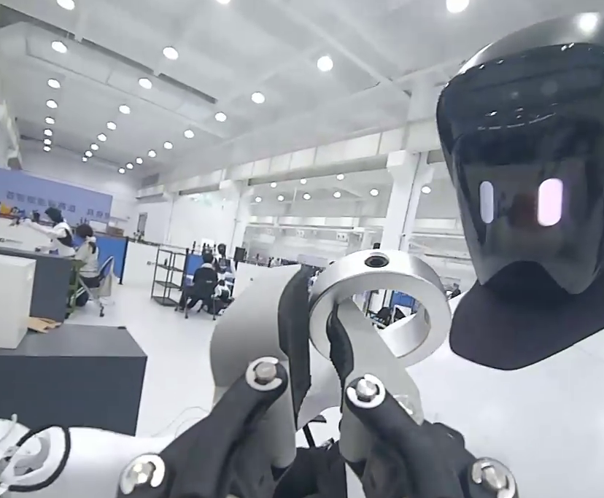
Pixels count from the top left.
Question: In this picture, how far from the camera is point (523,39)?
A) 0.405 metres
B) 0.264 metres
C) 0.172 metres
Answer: B

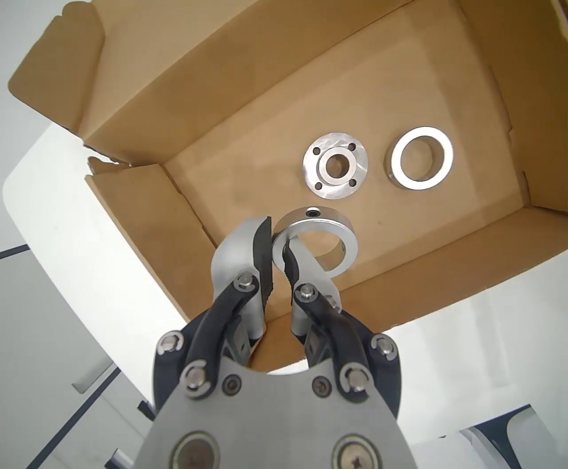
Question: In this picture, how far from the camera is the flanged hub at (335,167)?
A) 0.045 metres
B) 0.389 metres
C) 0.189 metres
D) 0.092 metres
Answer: C

